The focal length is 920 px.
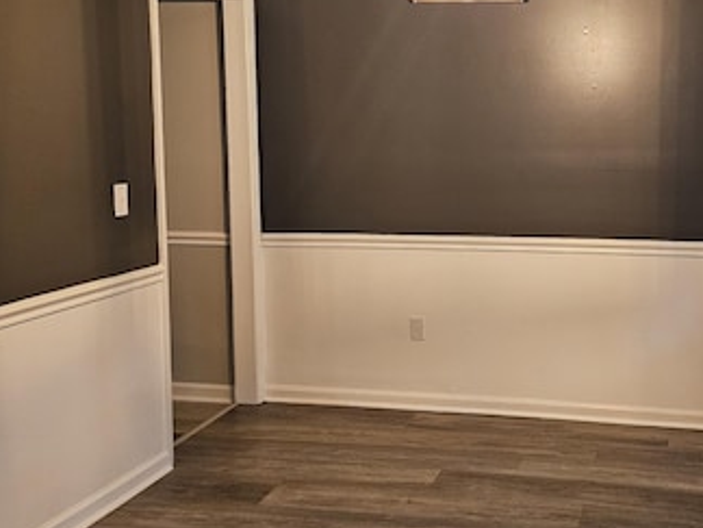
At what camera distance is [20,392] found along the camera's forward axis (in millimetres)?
3281

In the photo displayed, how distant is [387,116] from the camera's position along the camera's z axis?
4562mm

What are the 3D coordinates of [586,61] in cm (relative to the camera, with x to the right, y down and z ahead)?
(110, -94, 414)

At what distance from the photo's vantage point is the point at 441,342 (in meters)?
4.63

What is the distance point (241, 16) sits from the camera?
459cm

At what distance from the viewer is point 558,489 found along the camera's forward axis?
3596 mm

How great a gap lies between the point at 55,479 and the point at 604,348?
243 centimetres

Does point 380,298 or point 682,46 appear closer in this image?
point 682,46

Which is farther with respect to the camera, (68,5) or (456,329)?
(456,329)

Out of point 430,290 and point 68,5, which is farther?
point 430,290

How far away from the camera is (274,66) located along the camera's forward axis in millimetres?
4724

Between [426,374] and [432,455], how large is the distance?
2.22ft

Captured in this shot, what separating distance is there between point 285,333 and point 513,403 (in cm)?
126

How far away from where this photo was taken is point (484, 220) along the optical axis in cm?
445

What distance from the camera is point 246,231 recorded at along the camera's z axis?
4799 millimetres

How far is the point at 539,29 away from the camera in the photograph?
4197 millimetres

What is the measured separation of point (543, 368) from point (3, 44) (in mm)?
2736

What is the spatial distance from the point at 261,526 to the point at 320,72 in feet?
7.43

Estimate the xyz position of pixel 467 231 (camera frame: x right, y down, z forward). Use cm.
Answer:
(58, -16, 449)

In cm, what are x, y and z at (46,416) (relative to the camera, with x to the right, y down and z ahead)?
(-105, 53, 340)

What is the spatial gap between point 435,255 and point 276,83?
1.20 m
